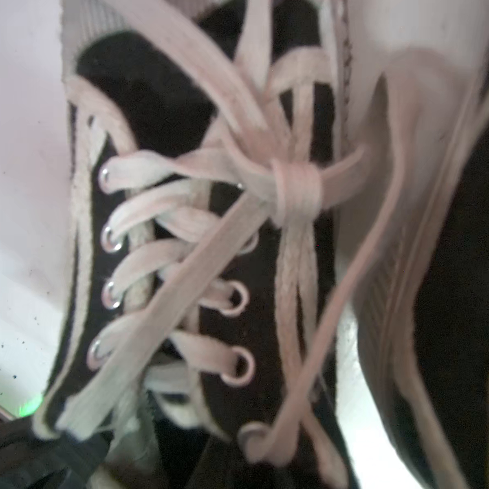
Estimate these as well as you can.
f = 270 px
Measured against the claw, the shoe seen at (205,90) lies left.
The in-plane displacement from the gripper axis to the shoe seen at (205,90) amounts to 0.5 in left and 3.5 in up.
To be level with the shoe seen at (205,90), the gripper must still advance 0.3 in.
